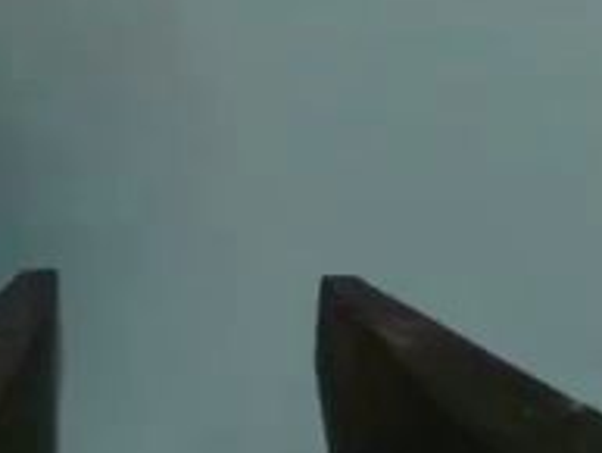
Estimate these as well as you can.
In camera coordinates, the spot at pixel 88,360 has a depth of 23.4 cm.
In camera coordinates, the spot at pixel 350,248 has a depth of 22.0 cm.
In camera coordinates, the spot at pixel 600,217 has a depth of 20.8 cm.
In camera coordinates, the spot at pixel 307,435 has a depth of 21.9 cm.
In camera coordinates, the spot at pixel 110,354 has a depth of 23.3 cm.
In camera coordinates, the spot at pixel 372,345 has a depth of 9.0 cm.
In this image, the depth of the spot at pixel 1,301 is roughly 9.5 cm.
